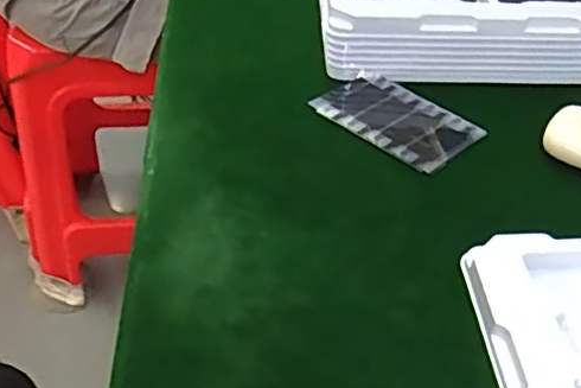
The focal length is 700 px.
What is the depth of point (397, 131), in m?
0.442
